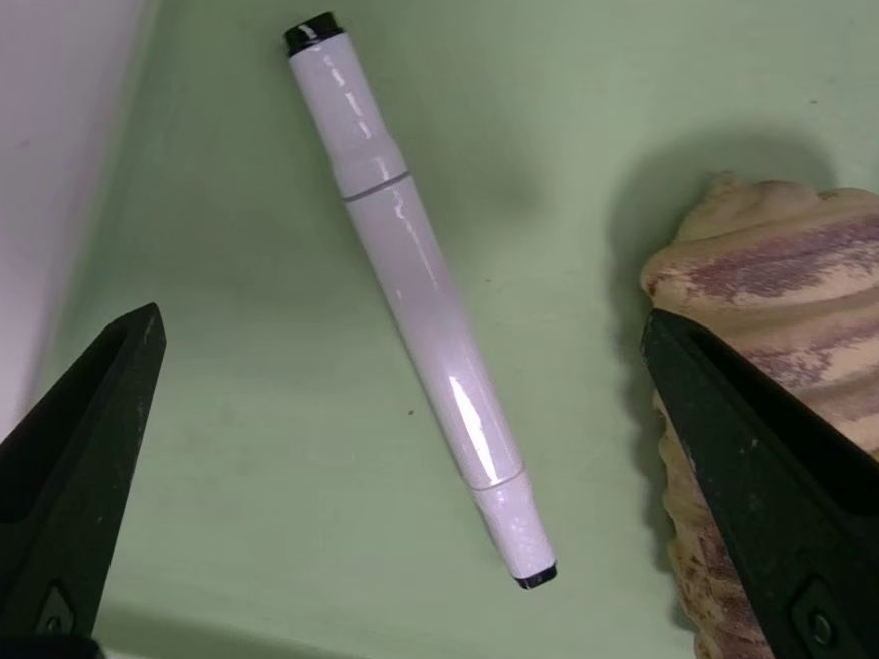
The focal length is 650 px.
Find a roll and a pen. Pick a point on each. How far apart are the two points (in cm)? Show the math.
Roll: pixel (814, 310), depth ~ 13.3 cm
Pen: pixel (413, 278), depth ~ 15.4 cm
Offset across the image ~ 8.2 cm
Depth offset = 15.4 - 13.3 = 2.1 cm
Straight-line distance = sqrt(offset across the image**2 + depth offset**2) = sqrt(8.2**2 + 2.1**2) = 8.5 cm
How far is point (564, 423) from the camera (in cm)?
18.0
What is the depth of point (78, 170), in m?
0.151
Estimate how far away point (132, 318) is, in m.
0.112
